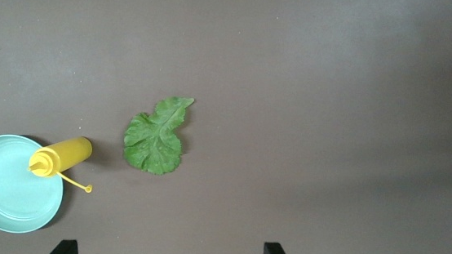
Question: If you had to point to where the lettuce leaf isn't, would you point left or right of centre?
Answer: Right

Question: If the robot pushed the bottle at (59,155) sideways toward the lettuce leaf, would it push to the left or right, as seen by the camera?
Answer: Right

